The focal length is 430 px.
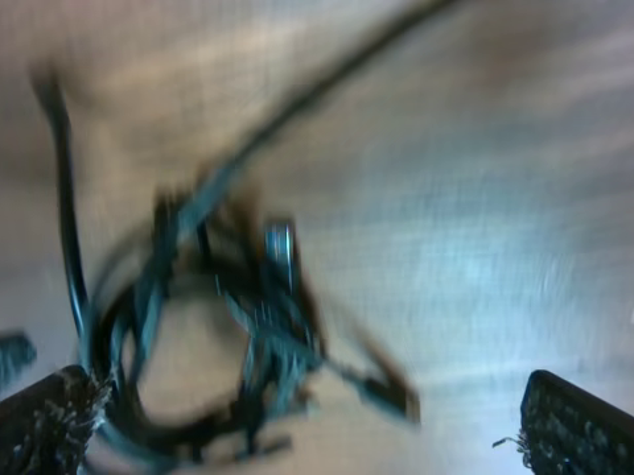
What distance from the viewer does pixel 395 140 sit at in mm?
152

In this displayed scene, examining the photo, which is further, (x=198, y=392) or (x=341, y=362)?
(x=198, y=392)

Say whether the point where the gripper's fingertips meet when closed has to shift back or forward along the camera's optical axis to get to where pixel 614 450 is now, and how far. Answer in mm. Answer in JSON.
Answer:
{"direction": "back", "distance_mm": 28}

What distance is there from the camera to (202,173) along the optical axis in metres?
0.181

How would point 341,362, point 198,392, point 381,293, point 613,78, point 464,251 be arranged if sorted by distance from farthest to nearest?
point 198,392 > point 341,362 > point 381,293 > point 464,251 > point 613,78

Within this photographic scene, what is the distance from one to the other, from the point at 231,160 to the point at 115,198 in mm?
67

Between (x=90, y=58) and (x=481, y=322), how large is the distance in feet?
0.630

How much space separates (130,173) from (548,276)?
0.179 meters

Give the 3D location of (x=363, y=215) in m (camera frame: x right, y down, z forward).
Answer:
(0.019, -0.009, 0.171)

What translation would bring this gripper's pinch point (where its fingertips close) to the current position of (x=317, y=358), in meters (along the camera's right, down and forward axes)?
(0.001, 0.026, 0.120)

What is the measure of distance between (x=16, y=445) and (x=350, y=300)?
14.2 centimetres

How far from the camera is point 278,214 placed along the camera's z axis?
18.1 cm

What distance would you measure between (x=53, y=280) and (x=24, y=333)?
69mm

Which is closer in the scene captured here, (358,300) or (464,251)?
(464,251)

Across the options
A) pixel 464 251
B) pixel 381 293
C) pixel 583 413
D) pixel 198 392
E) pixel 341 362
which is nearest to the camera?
pixel 583 413

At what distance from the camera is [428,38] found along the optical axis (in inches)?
5.24

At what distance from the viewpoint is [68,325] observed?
265mm

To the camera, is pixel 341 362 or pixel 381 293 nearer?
pixel 381 293

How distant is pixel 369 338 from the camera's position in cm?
20.3

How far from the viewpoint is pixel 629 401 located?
181mm

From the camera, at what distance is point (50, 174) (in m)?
0.204

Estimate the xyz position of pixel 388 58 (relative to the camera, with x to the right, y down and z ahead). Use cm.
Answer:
(2.4, -5.8, 13.9)

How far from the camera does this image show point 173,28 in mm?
153

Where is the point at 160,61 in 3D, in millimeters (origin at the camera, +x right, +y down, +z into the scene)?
(-59, -66, 160)

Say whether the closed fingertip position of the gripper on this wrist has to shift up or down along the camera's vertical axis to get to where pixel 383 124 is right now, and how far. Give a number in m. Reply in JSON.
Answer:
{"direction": "up", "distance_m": 0.074}

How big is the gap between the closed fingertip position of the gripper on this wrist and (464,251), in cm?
9.6
